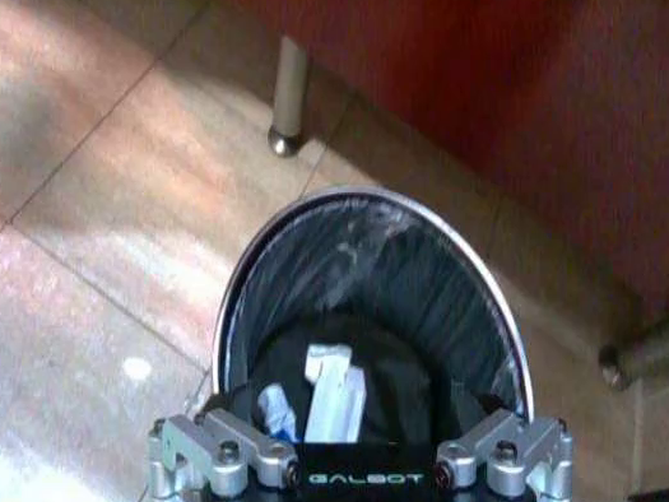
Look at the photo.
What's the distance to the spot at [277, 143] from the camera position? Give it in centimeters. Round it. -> 69cm.
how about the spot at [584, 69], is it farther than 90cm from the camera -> No.
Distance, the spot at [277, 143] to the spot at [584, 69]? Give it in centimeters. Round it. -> 44cm.
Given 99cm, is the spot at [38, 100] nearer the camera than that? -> Yes.
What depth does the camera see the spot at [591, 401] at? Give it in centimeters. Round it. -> 66cm.
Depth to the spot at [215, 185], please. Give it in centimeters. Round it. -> 65cm.
